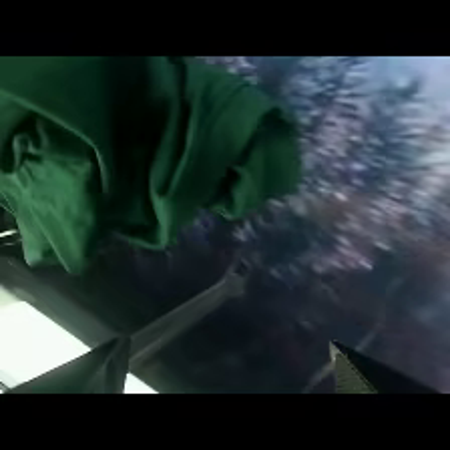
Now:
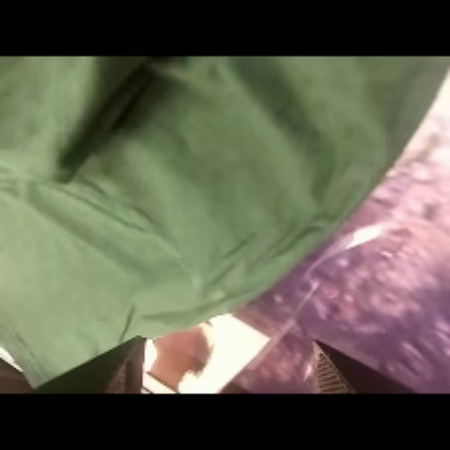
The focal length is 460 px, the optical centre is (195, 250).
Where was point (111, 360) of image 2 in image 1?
on the gripper
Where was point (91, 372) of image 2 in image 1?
on the gripper
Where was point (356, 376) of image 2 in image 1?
on the gripper
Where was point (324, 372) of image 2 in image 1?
on the gripper
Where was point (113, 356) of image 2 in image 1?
on the gripper
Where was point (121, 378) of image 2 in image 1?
on the gripper
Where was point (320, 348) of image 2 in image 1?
on the gripper
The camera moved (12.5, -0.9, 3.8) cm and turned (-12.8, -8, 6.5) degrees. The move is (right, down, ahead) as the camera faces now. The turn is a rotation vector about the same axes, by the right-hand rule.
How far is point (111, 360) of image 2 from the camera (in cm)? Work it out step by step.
Match in image 1: it moves with the camera, so can't triangulate
Estimated depth ≈ 13.7 cm
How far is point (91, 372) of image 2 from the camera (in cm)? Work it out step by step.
Match in image 1: it moves with the camera, so can't triangulate
Estimated depth ≈ 12.5 cm
